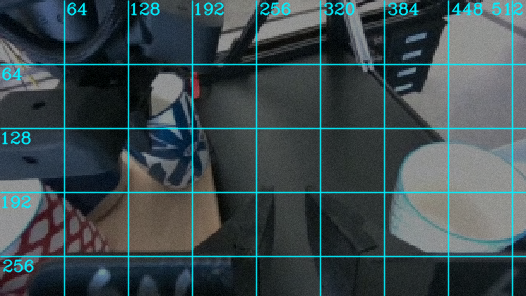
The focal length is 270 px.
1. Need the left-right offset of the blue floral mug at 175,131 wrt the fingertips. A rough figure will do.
Just about 4 inches to the left.
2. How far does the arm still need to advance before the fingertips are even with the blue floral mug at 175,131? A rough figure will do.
The blue floral mug at 175,131 is 6 inches ahead.
